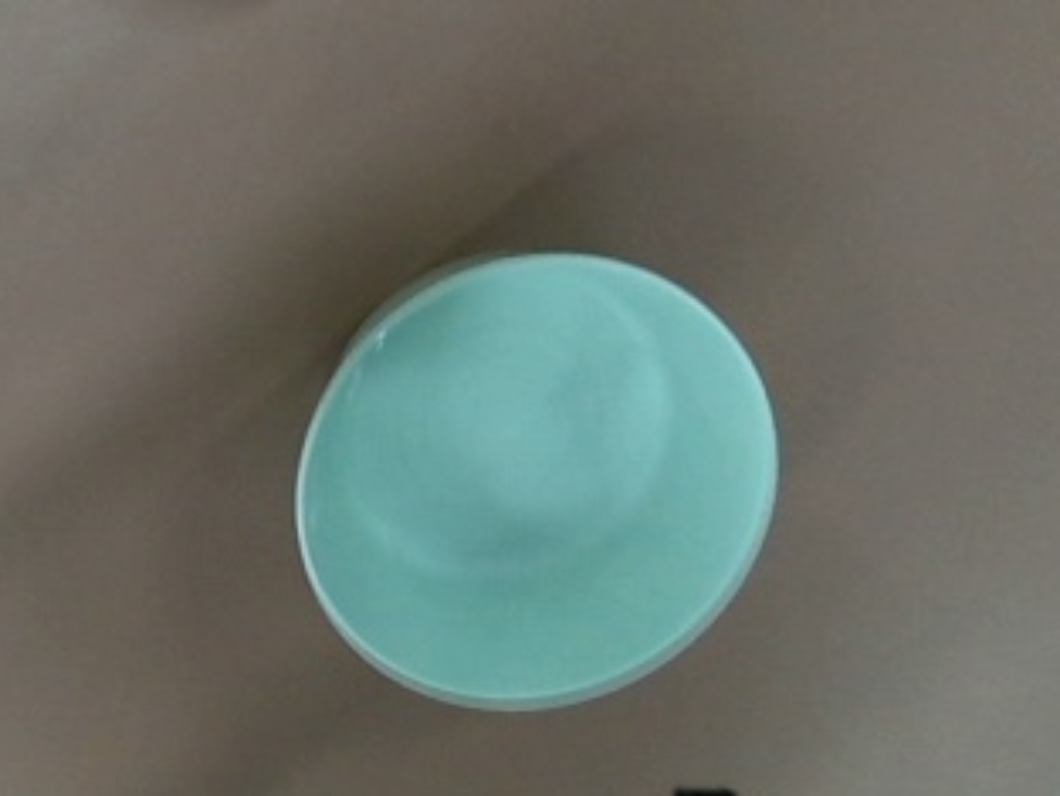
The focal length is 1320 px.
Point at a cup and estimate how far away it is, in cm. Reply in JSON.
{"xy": [543, 448], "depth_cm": 36.5}
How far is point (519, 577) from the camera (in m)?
0.373
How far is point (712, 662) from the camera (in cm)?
39.6
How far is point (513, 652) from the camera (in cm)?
35.4
